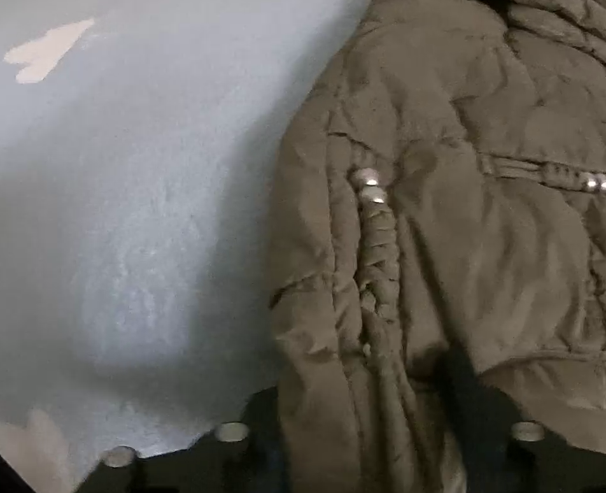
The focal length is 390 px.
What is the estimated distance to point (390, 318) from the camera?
0.378 ft

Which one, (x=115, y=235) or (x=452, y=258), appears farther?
(x=115, y=235)

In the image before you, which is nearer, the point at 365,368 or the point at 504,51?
the point at 365,368

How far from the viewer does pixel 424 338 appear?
0.111 meters

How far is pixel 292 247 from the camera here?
0.126 meters

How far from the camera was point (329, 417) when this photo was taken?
9.5 cm

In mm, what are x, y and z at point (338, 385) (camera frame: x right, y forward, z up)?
(9, 100, -37)

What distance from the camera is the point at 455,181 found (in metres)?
0.144

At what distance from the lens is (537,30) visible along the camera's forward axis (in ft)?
0.776

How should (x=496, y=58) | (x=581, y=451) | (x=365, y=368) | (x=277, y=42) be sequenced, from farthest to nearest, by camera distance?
(x=277, y=42), (x=496, y=58), (x=365, y=368), (x=581, y=451)

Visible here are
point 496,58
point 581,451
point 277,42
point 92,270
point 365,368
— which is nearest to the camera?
point 581,451

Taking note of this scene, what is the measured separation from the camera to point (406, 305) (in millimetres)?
118

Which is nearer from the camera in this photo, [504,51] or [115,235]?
[115,235]

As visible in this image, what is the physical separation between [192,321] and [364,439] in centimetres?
7.7

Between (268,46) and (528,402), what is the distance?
0.828 ft

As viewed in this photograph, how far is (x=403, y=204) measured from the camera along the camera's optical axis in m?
0.139

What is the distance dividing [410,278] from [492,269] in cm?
3.0

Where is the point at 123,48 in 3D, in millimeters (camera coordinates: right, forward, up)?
(-139, 240, 141)

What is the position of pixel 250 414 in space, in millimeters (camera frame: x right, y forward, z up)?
(-14, 89, -40)

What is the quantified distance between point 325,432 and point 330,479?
1.3 cm

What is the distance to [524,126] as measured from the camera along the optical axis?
167 mm

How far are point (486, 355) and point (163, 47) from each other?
26.9cm

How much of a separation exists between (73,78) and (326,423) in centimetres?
26.5
